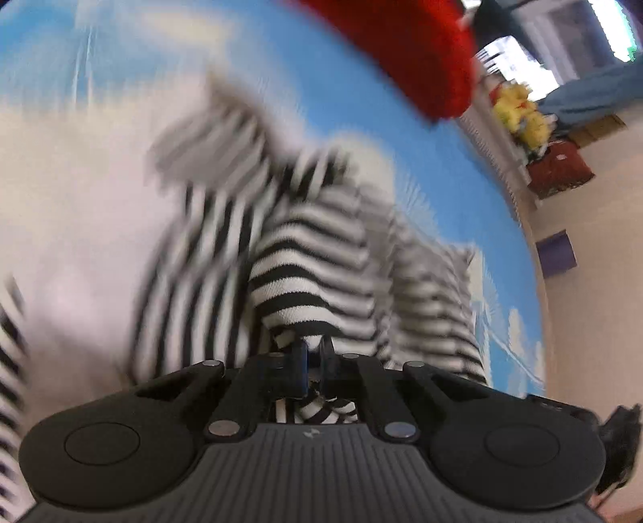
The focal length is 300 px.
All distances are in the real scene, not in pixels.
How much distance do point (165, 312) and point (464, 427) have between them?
14.5cm

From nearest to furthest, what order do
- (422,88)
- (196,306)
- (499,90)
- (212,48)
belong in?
(196,306) → (212,48) → (422,88) → (499,90)

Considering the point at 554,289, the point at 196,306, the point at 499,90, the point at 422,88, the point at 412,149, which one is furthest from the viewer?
the point at 554,289

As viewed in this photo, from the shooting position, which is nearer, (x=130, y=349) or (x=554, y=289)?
(x=130, y=349)

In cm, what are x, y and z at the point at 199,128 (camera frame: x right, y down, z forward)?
(-8.5, -10.4, 19.3)

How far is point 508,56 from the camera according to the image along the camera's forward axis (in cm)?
127.8

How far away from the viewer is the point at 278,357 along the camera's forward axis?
0.349 feet

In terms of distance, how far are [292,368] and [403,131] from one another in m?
0.473

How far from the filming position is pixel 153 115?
0.171 meters

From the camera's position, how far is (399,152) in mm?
409

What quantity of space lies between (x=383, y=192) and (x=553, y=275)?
4.815 feet

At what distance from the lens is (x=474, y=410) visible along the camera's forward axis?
2.40 inches

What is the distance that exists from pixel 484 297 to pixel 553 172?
4.043 feet

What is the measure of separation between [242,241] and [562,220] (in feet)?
5.444

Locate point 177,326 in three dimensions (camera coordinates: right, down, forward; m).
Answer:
(-0.072, 0.031, 0.145)

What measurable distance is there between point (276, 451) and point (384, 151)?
392 millimetres

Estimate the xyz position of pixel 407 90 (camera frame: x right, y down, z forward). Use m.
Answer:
(0.211, -0.401, 0.563)

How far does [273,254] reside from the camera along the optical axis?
177mm

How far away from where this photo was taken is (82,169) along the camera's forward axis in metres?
0.130

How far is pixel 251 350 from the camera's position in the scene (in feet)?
0.542

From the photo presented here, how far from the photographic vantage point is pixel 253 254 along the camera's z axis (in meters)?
0.186

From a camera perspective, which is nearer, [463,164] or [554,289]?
[463,164]

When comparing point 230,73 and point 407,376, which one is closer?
point 407,376
